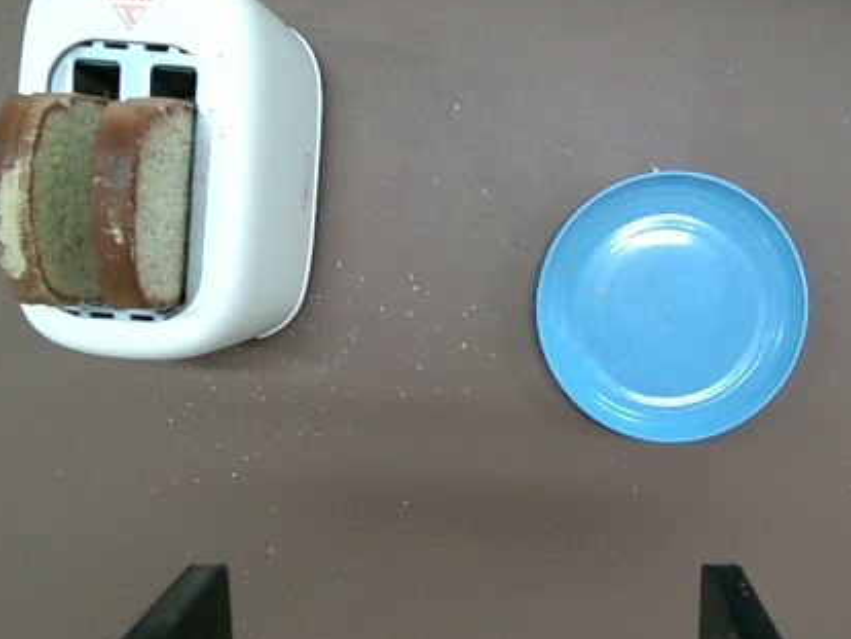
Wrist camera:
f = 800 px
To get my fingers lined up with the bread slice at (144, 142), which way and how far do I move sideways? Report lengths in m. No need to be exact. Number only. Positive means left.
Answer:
+0.16
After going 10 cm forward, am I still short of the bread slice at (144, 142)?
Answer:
Yes
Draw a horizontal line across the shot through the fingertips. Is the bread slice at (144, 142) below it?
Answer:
No
